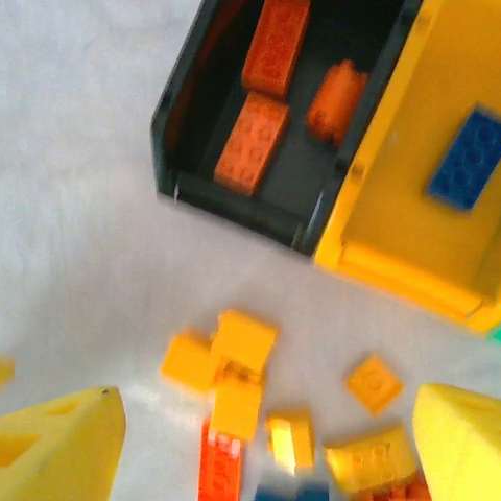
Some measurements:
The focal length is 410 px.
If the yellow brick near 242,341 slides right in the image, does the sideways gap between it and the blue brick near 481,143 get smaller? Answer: yes
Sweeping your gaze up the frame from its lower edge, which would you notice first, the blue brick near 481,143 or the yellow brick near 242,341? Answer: the yellow brick
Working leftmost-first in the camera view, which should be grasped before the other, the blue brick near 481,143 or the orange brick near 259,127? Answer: the orange brick
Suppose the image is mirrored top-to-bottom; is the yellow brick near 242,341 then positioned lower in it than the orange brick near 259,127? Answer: no
